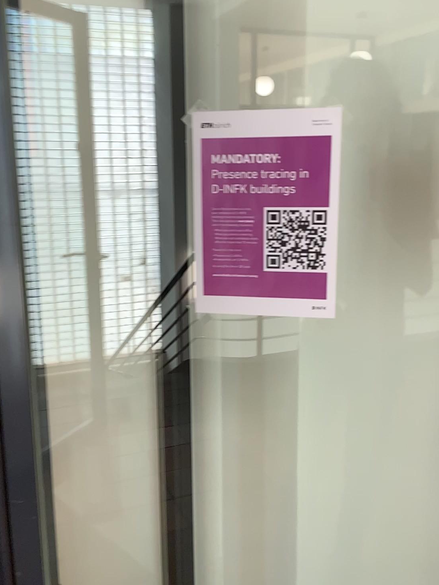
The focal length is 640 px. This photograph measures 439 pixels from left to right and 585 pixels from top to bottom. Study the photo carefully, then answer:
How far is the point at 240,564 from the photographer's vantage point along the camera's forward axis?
1629 millimetres

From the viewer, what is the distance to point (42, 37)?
1.76 meters

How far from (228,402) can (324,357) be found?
266mm

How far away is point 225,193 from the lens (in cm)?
92

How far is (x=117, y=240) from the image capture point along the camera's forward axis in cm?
165

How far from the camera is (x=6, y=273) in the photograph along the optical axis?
1039 mm

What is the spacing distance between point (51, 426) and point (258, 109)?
1218 millimetres

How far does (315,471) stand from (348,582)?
28 centimetres

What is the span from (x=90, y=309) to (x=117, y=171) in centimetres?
42

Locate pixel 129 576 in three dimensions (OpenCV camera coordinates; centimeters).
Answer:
(-26, 83, 186)

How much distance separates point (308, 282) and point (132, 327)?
2.64 ft

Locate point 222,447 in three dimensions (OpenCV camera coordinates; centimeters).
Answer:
(1, 36, 149)

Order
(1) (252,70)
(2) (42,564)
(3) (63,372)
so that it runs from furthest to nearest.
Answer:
1. (3) (63,372)
2. (1) (252,70)
3. (2) (42,564)

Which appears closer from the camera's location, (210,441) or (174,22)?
(174,22)

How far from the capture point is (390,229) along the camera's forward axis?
54.1 inches

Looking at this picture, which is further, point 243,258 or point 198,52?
point 198,52

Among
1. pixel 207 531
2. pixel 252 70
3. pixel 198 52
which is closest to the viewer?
pixel 198 52

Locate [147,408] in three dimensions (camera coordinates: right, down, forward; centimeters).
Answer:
(-19, 30, 167)

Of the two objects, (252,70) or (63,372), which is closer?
(252,70)

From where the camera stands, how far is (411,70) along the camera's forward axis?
1279 mm

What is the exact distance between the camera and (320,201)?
2.95 ft

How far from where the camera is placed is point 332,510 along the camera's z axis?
1.61 meters

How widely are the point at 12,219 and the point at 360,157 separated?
0.76 meters
